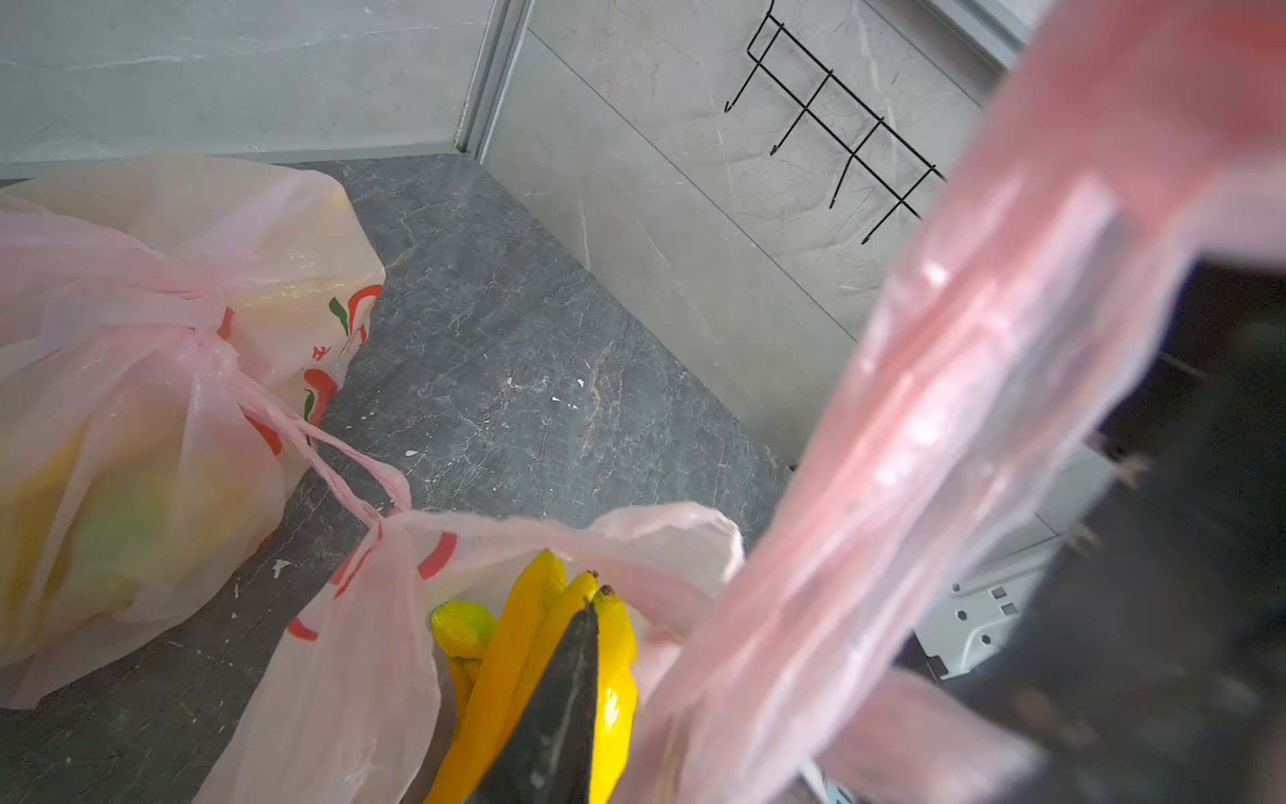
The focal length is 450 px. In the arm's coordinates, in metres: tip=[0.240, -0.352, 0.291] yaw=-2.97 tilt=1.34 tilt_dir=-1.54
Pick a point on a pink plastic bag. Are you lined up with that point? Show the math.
Pink plastic bag: pixel (194, 277)
Going straight down, the gripper lands: below the picture
Offset right in the picture ≈ -0.184 m
Offset up in the picture ≈ 0.159 m
Picture right, in the arm's axes = (cos(yaw), sin(yaw)) = (cos(-2.97), sin(-2.97)) = (-0.985, -0.171)
Picture up, in the arm's axes = (-sin(yaw), cos(yaw)) = (0.171, -0.985)
Move = offset right × picture right + offset up × picture up = -0.184 × (-0.985, -0.171) + 0.159 × (0.171, -0.985) = (0.208, -0.125) m
Target = tip + move = (0.240, -0.352) + (0.208, -0.125) = (0.448, -0.477) m
Distance to move = √(0.208² + (-0.125)²) = 0.243 m
Lined up (within 0.02 m)? 0.243 ≥ 0.02, so no
